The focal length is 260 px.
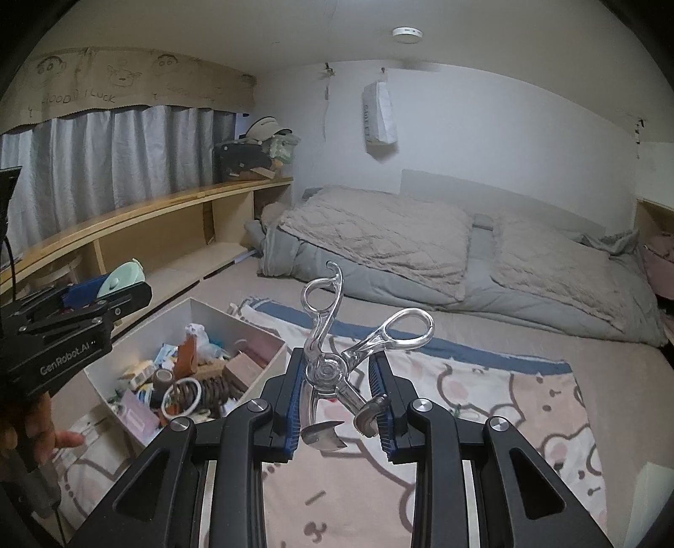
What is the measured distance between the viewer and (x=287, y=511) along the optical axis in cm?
25.6

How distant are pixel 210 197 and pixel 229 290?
12.82 inches

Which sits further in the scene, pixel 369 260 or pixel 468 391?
pixel 369 260

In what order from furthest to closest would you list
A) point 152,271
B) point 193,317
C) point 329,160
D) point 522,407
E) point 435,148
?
point 329,160
point 435,148
point 152,271
point 193,317
point 522,407

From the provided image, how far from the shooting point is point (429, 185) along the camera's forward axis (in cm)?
104.2

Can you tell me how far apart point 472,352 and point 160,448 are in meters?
0.65

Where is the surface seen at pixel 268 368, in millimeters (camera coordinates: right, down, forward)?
(-112, 125, 391)

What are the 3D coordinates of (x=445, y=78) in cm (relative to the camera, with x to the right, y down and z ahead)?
(46.5, -93.2, 78.9)

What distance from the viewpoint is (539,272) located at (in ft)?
2.29

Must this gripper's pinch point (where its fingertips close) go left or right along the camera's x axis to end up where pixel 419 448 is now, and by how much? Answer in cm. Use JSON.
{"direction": "right", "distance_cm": 2.3}

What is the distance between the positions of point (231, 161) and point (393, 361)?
1121 mm

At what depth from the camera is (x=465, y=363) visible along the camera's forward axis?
1.678ft

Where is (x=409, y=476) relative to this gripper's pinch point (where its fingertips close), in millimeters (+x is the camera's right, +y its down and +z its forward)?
(106, 248, 183)

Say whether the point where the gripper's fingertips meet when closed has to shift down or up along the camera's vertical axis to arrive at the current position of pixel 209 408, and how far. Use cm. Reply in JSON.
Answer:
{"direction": "down", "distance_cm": 14.1}

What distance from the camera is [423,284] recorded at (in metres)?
0.80

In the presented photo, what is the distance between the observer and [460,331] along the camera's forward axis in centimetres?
69.8

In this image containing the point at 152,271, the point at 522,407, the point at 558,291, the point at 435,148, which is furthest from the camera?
the point at 435,148

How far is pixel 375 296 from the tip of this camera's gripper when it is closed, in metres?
0.70

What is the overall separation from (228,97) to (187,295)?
99.9cm

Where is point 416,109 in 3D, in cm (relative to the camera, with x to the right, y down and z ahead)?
(33.9, -79.2, 90.8)

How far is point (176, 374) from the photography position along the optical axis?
370 millimetres

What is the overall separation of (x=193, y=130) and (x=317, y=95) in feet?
1.98

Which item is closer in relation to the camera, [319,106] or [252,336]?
[252,336]

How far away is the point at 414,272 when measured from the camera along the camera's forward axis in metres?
0.81

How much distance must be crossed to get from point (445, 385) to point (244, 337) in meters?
0.42

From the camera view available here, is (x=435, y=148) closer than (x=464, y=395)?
No

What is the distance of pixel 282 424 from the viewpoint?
0.238 ft
